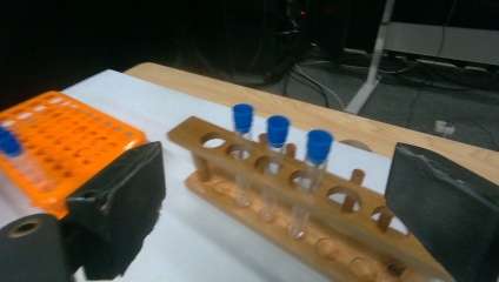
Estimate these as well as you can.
Input: Suppose the blue-capped tube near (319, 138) doesn't move. Would the orange rack near (73, 138) have to travel farther from the camera or closer to the camera to reach it?
Output: closer
Input: The blue-capped tube is the target. Which way does the orange rack near (73, 138) have to move in the image to reach it, right or left?
Output: right
Input: For the blue cap near (278, 121) to end up at the orange rack near (73, 138), does it shift right or left?
Output: left
